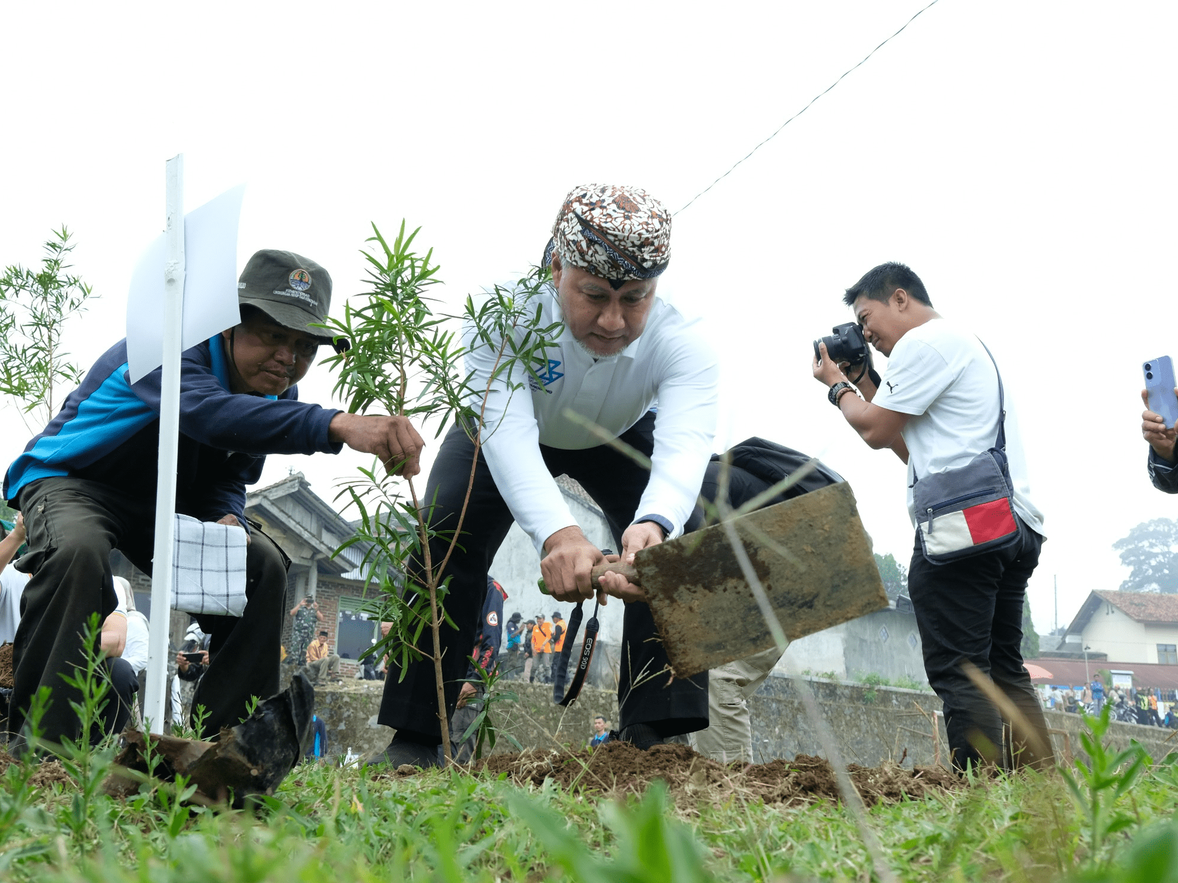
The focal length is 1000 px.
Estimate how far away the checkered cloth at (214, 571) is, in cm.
321.7
